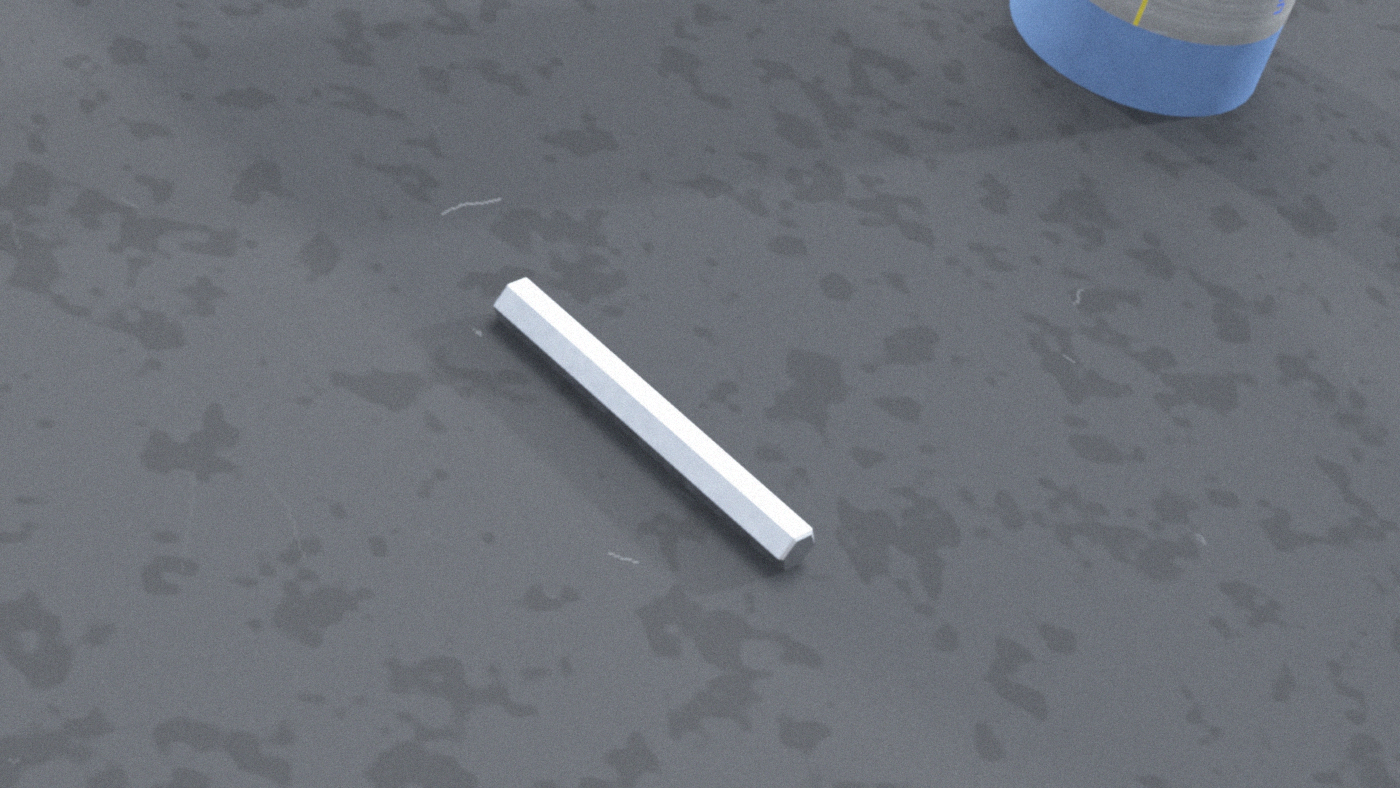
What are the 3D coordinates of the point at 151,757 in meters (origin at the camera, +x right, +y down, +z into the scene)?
(-0.065, 0.043, 0.388)

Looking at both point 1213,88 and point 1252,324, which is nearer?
point 1252,324

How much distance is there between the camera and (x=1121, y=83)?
21.96 inches

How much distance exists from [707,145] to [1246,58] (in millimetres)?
102

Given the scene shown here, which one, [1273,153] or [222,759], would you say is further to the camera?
[1273,153]

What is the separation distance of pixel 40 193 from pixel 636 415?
0.090 meters

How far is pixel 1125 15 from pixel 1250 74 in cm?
2.8

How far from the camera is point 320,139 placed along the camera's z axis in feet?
1.610

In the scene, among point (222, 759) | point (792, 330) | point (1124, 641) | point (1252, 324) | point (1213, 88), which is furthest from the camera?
point (1213, 88)

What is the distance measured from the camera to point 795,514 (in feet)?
1.456

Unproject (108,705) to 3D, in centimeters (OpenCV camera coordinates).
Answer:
(-7.0, 3.7, 39.3)

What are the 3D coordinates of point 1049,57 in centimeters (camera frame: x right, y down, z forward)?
(6.0, -5.7, 56.3)

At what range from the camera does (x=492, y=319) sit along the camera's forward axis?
469mm

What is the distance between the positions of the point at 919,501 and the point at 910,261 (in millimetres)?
57

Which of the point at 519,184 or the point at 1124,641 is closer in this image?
the point at 1124,641

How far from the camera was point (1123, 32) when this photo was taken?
0.552 meters

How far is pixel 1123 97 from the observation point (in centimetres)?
55.9

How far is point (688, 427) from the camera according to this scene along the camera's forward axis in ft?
1.482

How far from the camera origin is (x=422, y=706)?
0.406 metres

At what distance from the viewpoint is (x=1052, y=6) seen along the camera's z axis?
560 mm

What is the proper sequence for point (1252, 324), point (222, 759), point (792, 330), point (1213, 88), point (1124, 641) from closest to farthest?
1. point (222, 759)
2. point (1124, 641)
3. point (792, 330)
4. point (1252, 324)
5. point (1213, 88)

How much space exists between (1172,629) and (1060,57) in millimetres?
138

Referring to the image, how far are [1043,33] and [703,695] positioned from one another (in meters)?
0.183
